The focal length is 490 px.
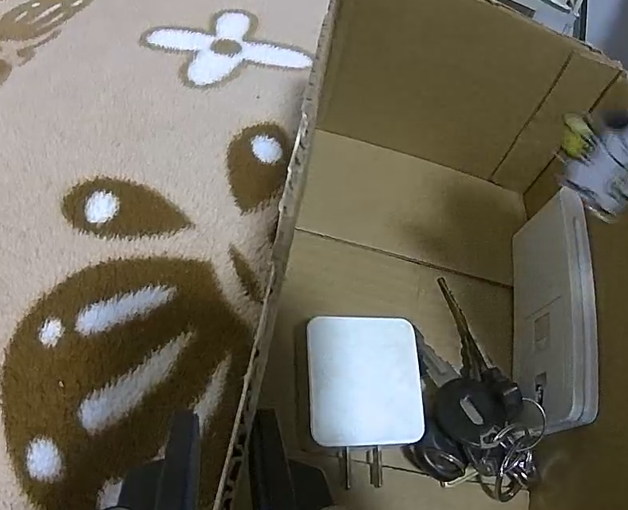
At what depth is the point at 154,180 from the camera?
233mm

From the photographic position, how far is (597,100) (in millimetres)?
209

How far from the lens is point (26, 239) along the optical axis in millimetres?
203

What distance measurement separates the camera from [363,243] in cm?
23.4

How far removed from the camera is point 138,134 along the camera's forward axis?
24.8cm

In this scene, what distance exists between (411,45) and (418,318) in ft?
0.408

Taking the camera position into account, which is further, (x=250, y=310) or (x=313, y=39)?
(x=313, y=39)

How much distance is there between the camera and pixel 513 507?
0.186 metres

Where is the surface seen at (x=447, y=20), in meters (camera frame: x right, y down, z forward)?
(0.062, -0.103, 0.195)

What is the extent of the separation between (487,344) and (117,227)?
181 millimetres

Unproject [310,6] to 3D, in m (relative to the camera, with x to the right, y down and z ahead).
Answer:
(0.004, -0.198, 0.361)

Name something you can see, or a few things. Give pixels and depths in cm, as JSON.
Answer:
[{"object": "white charger", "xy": [360, 379], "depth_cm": 17.8}, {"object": "flat grey case", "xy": [556, 304], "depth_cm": 19.8}]

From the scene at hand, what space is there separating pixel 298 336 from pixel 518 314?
0.112 metres

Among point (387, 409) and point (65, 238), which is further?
point (65, 238)

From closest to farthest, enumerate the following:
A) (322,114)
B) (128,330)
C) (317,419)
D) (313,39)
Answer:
(317,419)
(128,330)
(322,114)
(313,39)

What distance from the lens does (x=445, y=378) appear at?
0.201 meters

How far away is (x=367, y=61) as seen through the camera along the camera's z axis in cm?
22.1

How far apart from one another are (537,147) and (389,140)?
0.273ft
